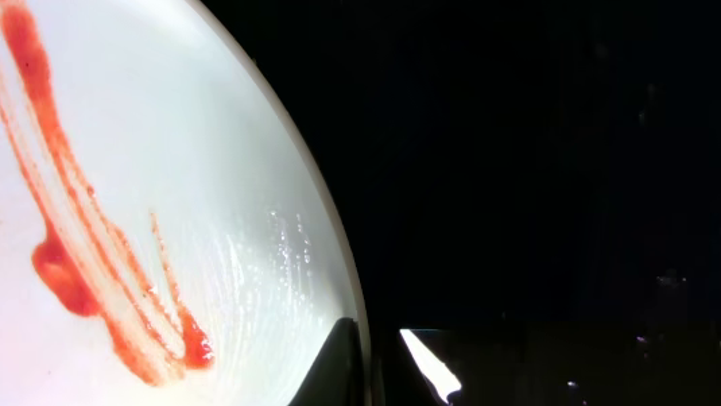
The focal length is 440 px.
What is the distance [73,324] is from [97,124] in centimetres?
5.5

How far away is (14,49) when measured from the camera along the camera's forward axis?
0.090 metres

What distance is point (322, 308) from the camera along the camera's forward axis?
9.6 cm

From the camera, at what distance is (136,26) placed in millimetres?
83

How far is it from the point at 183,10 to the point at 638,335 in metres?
0.114

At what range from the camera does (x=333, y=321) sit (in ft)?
0.316

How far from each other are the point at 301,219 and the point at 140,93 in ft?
0.133

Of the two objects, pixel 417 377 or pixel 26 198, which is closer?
pixel 417 377

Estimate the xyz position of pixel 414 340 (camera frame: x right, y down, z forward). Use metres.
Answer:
(0.013, 0.033, 0.105)

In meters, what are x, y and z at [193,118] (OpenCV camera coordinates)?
(-0.033, -0.017, 0.086)

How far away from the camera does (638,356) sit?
0.096m

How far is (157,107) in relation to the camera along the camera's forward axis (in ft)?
0.285

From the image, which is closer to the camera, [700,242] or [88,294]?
[700,242]

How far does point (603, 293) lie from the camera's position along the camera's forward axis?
0.305 feet

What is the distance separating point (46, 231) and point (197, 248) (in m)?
0.039

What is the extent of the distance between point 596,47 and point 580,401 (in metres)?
0.078

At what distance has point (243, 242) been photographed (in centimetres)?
9.4

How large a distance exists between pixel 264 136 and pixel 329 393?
0.048m

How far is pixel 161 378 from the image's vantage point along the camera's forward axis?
0.111 m

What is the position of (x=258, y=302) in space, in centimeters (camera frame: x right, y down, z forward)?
(-2.3, 2.2, 9.8)

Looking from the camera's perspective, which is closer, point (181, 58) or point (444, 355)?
point (181, 58)
